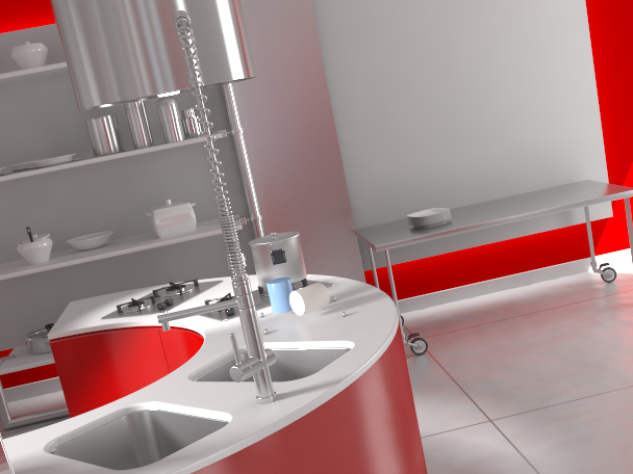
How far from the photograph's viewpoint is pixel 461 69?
5.75 meters

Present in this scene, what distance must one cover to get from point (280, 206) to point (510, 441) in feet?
7.80

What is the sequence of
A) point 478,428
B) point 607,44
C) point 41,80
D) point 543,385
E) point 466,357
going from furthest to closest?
point 607,44 → point 41,80 → point 466,357 → point 543,385 → point 478,428

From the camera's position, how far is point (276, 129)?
5599 mm

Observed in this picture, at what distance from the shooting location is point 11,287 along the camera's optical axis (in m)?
5.61

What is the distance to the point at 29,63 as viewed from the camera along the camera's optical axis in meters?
5.06

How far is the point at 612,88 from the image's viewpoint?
619cm

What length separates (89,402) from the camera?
3.51 meters

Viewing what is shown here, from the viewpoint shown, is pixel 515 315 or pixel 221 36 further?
pixel 515 315

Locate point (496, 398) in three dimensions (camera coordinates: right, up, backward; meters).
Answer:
(0.85, -0.77, -4.31)

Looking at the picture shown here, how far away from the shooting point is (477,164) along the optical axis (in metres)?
5.84

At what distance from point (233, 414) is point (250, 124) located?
3609mm

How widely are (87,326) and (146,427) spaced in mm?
1162

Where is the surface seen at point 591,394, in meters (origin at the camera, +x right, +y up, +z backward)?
(1.25, -0.72, -4.11)

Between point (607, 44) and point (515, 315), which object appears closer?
point (515, 315)

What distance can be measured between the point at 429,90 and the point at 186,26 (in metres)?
3.77

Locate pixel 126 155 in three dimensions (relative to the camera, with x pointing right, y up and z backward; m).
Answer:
(-1.01, 0.43, -5.02)

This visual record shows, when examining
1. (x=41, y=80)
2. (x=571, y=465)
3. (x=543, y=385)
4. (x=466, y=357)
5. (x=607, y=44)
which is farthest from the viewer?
(x=607, y=44)

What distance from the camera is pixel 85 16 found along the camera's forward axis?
3.10 metres

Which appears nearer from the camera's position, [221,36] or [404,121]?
[221,36]

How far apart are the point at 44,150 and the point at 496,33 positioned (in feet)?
9.22

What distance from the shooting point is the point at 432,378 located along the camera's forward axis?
477 centimetres

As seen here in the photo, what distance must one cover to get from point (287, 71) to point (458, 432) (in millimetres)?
2548
